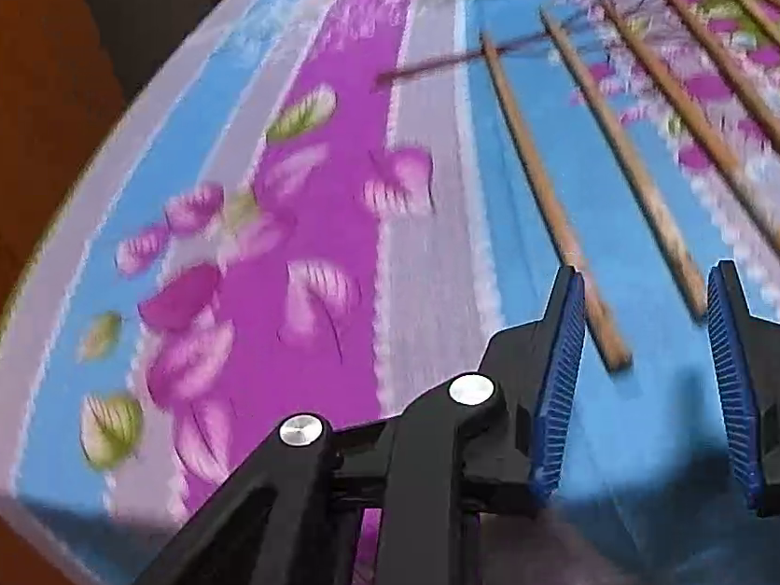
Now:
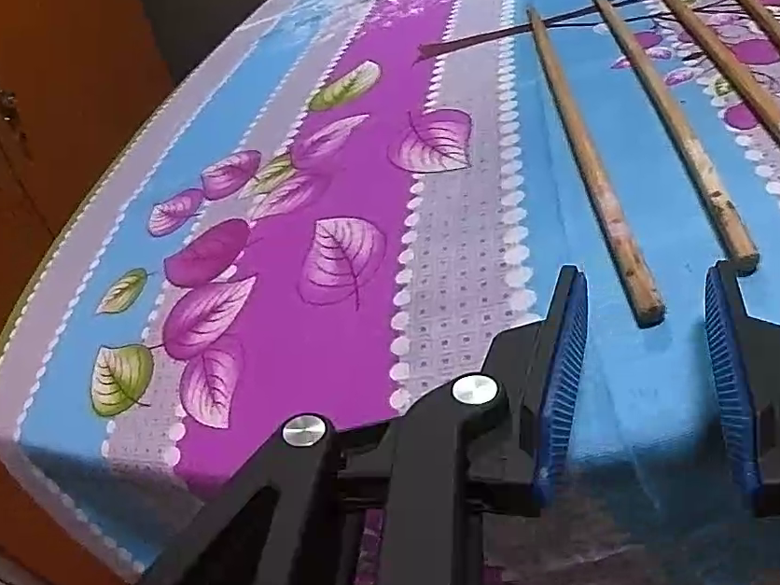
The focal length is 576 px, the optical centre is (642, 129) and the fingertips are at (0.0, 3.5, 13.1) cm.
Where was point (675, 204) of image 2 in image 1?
[635, 253]
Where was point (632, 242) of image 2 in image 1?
[597, 293]
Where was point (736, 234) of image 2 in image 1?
[695, 285]
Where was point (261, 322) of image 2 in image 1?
[246, 373]
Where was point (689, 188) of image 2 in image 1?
[648, 236]
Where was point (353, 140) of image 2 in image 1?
[315, 178]
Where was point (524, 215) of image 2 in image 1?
[492, 262]
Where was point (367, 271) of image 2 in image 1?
[345, 321]
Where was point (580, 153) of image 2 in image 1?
[542, 198]
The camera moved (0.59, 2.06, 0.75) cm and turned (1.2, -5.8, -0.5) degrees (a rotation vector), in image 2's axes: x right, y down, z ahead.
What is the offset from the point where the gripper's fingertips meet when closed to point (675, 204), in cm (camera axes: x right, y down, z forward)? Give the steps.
In image 1: (635, 253)
Lens distortion: small
Corrected for the turn = (635, 253) rotated by (-1.2, 5.8, 0.5) degrees = (692, 266)
Disparity in y = 266 − 204 = 62 px
Pixels from centre = 266 − 129 = 137 px
Depth = (focal length × move down − pixels from centre × move ahead) / disparity = (576 × 2.06 − 137 × 0.75) / 62 = (1186.56 − 102.75) / 62 = 1083.81 / 62 = 17.5 cm
Right of the camera = (x − centre x) × depth / focal length = (675 − 642) × 17.5 / 576 = 1.0 cm
Down from the camera = (y − centre y) × depth / focal length = (204 − 129) × 17.5 / 576 = 2.3 cm
From the fingertips = (right, down, depth) − fingertips = (1.0, 2.3, 17.5) − (0.0, 3.5, 13.1) = (1.0, -1.2, 4.4) cm
Is that point where the fingertips would close? no
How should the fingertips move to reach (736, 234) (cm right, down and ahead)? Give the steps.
In image 1: (695, 285)
Lens distortion: small
Corrected for the turn = (695, 285) rotated by (-1.2, 5.8, 0.5) degrees = (754, 301)
Disparity in y = 301 − 234 = 67 px
Pixels from centre = 301 − 129 = 172 px
Depth = (focal length × move down − pixels from centre × move ahead) / disparity = (576 × 2.06 − 172 × 0.75) / 67 = (1186.56 − 129) / 67 = 1057.56 / 67 = 15.8 cm
Right of the camera = (x − centre x) × depth / focal length = (736 − 642) × 15.8 / 576 = 2.6 cm
Down from the camera = (y − centre y) × depth / focal length = (234 − 129) × 15.8 / 576 = 2.9 cm
From the fingertips = (right, down, depth) − fingertips = (2.6, 2.9, 15.8) − (0.0, 3.5, 13.1) = (2.6, -0.6, 2.7) cm
Is that point where the fingertips would close? no
